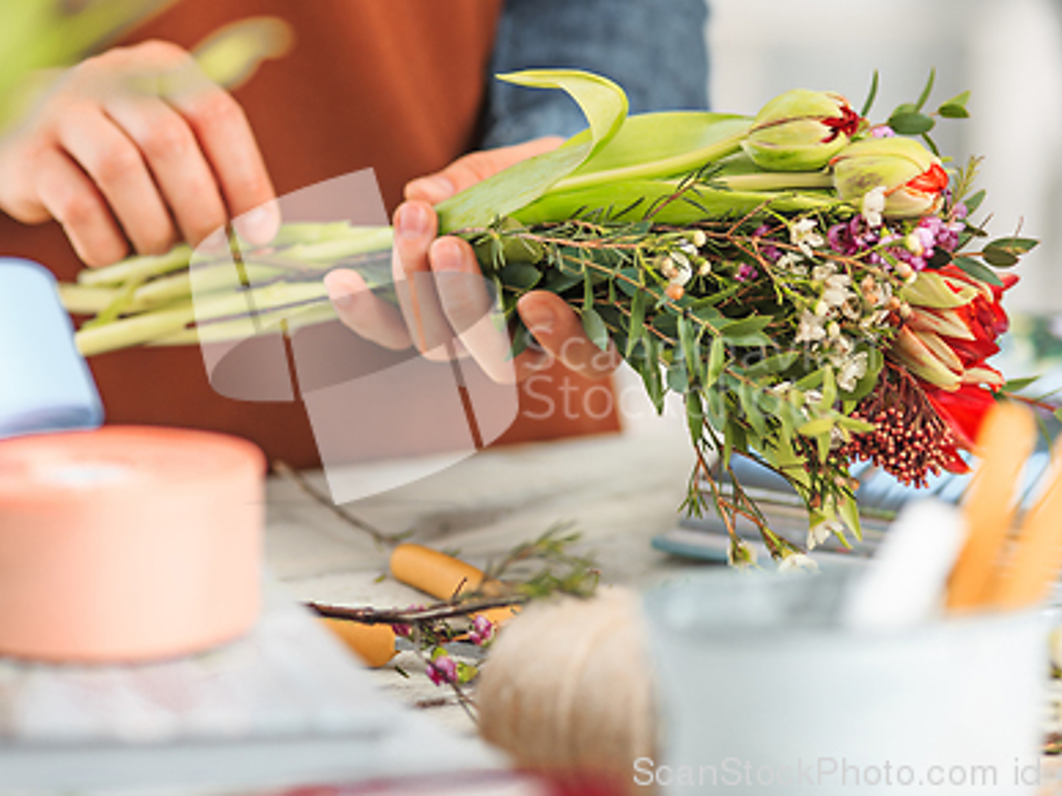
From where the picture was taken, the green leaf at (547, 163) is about 62.0 centimeters away.
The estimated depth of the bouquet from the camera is 61.2 centimeters.
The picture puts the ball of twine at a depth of 44.7 centimeters.
